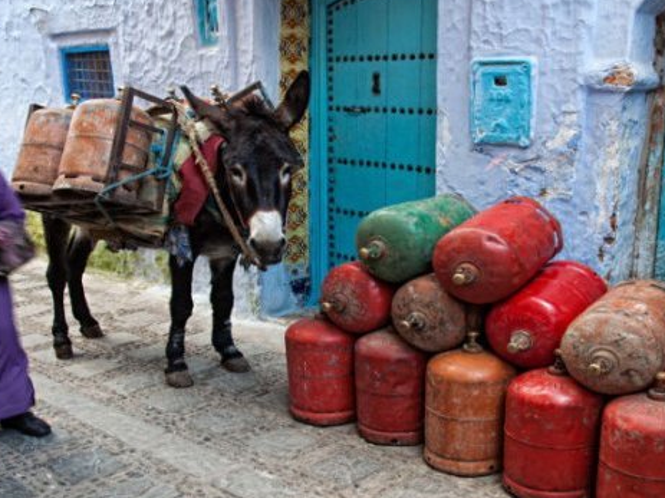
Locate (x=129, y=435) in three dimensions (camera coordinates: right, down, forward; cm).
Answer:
(-107, 99, 401)

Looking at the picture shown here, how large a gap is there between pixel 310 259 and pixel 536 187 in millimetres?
2389

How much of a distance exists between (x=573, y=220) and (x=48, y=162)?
3138 mm

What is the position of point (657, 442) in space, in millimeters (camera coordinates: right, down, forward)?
(1214, 725, 2736)

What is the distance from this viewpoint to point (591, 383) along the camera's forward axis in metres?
2.93

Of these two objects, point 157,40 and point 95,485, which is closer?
point 95,485

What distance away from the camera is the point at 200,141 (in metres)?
4.36

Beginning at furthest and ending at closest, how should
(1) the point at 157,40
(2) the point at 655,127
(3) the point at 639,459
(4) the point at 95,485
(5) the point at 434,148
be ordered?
(1) the point at 157,40, (5) the point at 434,148, (2) the point at 655,127, (4) the point at 95,485, (3) the point at 639,459

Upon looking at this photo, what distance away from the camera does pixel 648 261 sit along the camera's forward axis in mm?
4300

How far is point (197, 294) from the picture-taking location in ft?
21.8

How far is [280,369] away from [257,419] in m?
0.79

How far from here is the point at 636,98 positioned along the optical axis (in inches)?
161

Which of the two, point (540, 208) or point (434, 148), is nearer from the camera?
point (540, 208)

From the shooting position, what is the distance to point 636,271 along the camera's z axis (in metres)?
4.33

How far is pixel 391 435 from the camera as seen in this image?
374 centimetres

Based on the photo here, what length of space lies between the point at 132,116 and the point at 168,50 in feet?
7.54

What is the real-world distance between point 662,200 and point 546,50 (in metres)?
1.08

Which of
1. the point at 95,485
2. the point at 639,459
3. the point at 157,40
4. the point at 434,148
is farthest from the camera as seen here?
the point at 157,40

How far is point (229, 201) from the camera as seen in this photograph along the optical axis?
4.32 meters

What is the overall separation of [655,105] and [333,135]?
2542mm

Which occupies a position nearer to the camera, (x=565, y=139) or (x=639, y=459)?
(x=639, y=459)

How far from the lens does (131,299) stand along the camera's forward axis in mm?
6843

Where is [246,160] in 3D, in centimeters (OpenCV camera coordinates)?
(-46, -48, 404)
